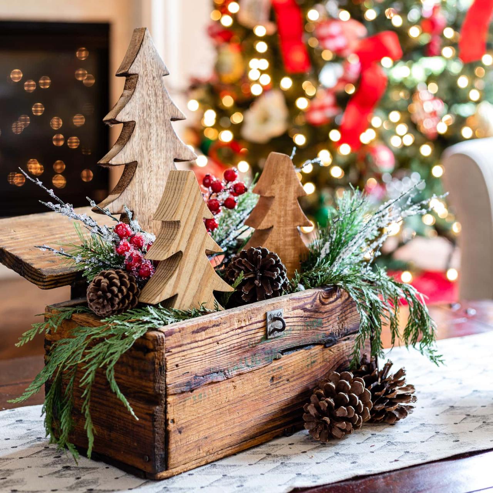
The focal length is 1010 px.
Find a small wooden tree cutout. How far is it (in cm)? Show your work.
Pixel: (143, 132)
Opposite edges: (140, 225), (146, 29)
Size in pixels = sqrt((146 - 140)^2 + (225 - 29)^2) = 196 px
Physical size: about 24.1 cm
Depth = focal length * physical size / size in pixels = 1010 * 24.1 / 196 = 124.2 cm
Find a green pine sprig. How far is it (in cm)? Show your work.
Pixel: (89, 362)
Opposite edges: (42, 409), (159, 304)
Size in pixels = sqrt((159 - 42)^2 + (409 - 304)^2) = 157 px
Physical size: about 17.4 cm
Depth = focal length * physical size / size in pixels = 1010 * 17.4 / 157 = 111.9 cm
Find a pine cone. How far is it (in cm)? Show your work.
Pixel: (337, 406)
Opposite edges: (311, 435), (362, 378)
Size in pixels = sqrt((362 - 311)^2 + (435 - 378)^2) = 76 px
Physical size: about 9.1 cm
Depth = focal length * physical size / size in pixels = 1010 * 9.1 / 76 = 120.9 cm
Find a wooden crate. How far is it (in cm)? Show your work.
Pixel: (216, 382)
Opposite edges: (73, 441), (359, 320)
Size in pixels = sqrt((359 - 73)^2 + (441 - 320)^2) = 311 px
Physical size: about 35.4 cm
Depth = focal length * physical size / size in pixels = 1010 * 35.4 / 311 = 115.0 cm
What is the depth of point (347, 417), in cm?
119.9
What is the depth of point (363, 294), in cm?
128.8
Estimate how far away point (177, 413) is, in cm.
110.6
